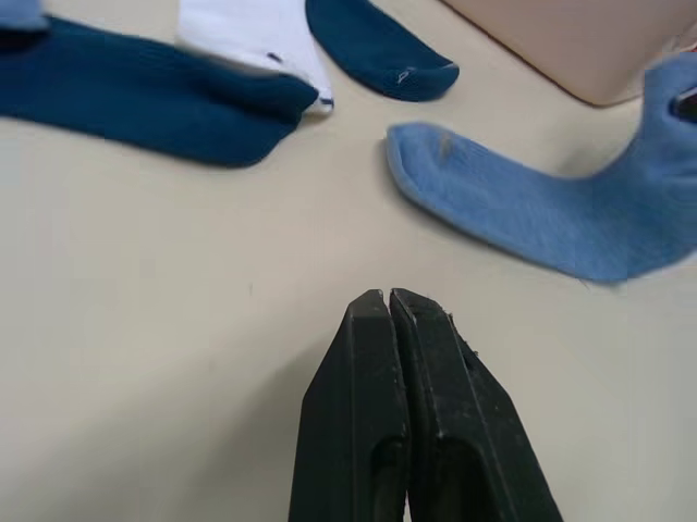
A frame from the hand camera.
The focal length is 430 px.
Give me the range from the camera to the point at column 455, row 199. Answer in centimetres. 20 centimetres
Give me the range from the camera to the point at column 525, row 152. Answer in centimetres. 26 centimetres
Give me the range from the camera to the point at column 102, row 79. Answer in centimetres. 18 centimetres
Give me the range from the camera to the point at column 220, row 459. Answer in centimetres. 11 centimetres
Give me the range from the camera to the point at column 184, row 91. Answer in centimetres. 18 centimetres
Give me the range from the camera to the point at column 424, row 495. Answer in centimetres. 6 centimetres
